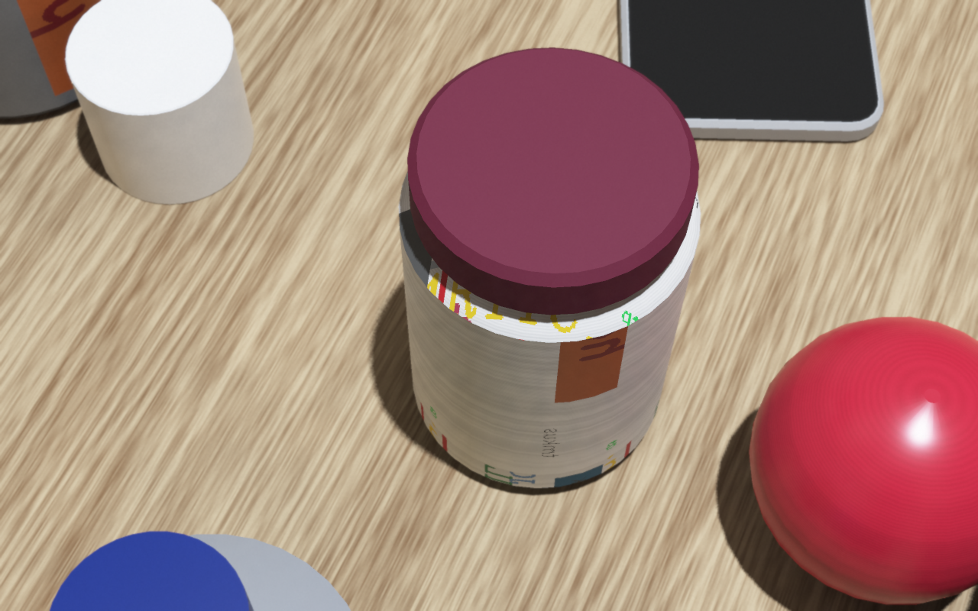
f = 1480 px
Operator: Order the jar at pixel column 545, row 261 and the cylinder at pixel column 162, row 96 by distance to the camera: which is closest? Format: JSON
Robot: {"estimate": "jar"}
Operator: In this picture, how far from the camera is the ball at pixel column 875, row 460? (Unit: mm) Format: JSON
Robot: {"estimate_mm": 316}
Operator: Estimate the camera's range to the spot at pixel column 316, row 194. (Unit: mm) Format: JSON
Robot: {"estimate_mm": 423}
Operator: Is the spot at pixel column 957, row 525 more than 400 mm from where the picture was taken? Format: JSON
Robot: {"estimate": false}
